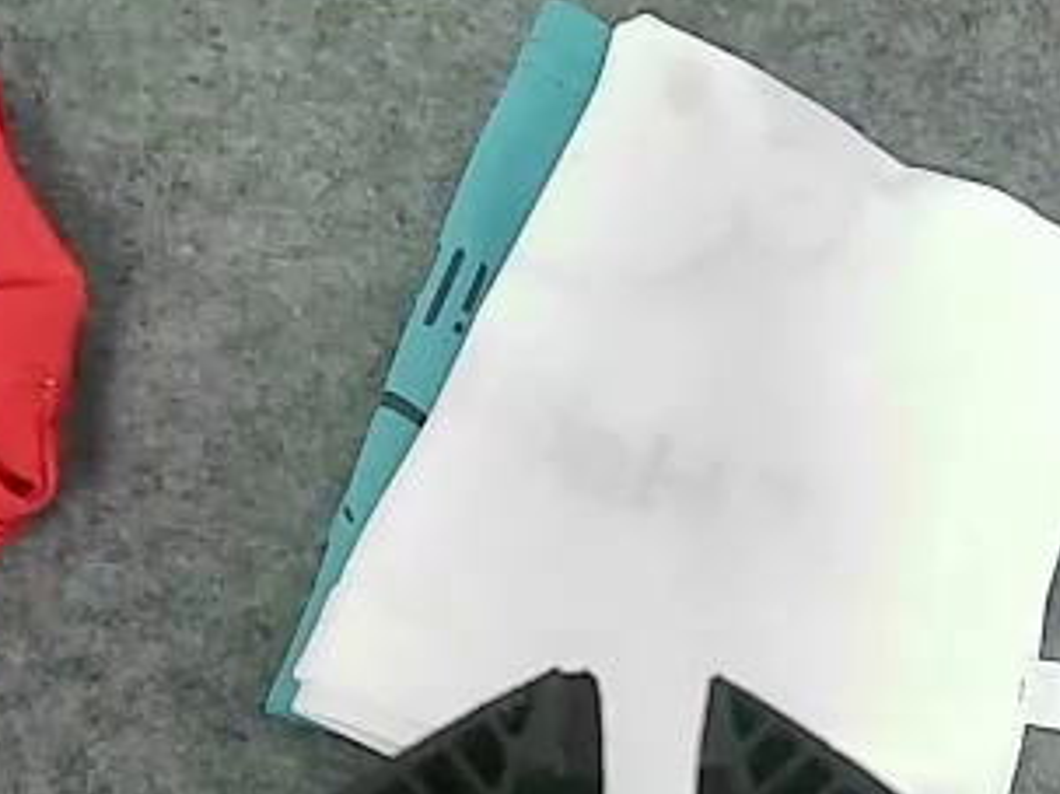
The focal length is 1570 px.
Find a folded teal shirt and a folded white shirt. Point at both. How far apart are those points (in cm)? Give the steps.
Folded teal shirt: pixel (467, 218), depth ≈ 34.1 cm
Folded white shirt: pixel (781, 390), depth ≈ 33.3 cm
Offset across the image ≈ 7.8 cm
Depth offset = 34.1 − 33.3 = 0.8 cm
Straight-line distance = √(offset across the image² + depth offset²) = √(7.8² + 0.8²) = 7.8 cm
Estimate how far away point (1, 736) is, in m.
0.306
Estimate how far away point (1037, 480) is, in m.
0.334
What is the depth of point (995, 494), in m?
0.332
